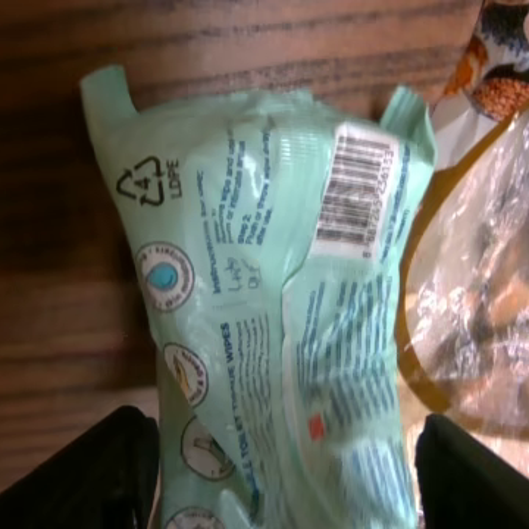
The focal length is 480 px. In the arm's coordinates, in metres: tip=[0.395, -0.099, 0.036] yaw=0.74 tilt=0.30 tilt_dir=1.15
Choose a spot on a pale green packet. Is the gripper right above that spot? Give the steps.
Pale green packet: pixel (268, 188)
Spot straight below the gripper: (278, 435)
Error right in the image ≈ -0.002 m
Error up in the image ≈ 0.049 m
Image right, in the arm's axes = (cos(yaw), sin(yaw)) = (cos(0.74), sin(0.74)) = (0.738, 0.674)
Image up, in the arm's axes = (-sin(yaw), cos(yaw)) = (-0.674, 0.738)
Move = error right · image right + error up · image up = -0.002 · (0.738, 0.674) + 0.049 · (-0.674, 0.738) = (-0.035, 0.035) m
Goal = tip + move = (0.395, -0.099) + (-0.035, 0.035) = (0.360, -0.064) m
Length of the move = √((-0.035)² + 0.035²) = 0.049 m
Lined up (within 0.02 m)? 0.049 ≥ 0.02, so no
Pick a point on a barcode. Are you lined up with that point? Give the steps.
Barcode: pixel (365, 147)
Spot straight below the gripper: (278, 435)
Error right in the image ≈ 0.017 m
Error up in the image ≈ 0.055 m
Image right, in the arm's axes = (cos(yaw), sin(yaw)) = (cos(0.74), sin(0.74)) = (0.738, 0.674)
Image up, in the arm's axes = (-sin(yaw), cos(yaw)) = (-0.674, 0.738)
Move = error right · image right + error up · image up = 0.017 · (0.738, 0.674) + 0.055 · (-0.674, 0.738) = (-0.025, 0.052) m
Goal = tip + move = (0.395, -0.099) + (-0.025, 0.052) = (0.370, -0.047) m
Length of the move = √((-0.025)² + 0.052²) = 0.058 m
Lined up (within 0.02 m)? 0.058 ≥ 0.02, so no
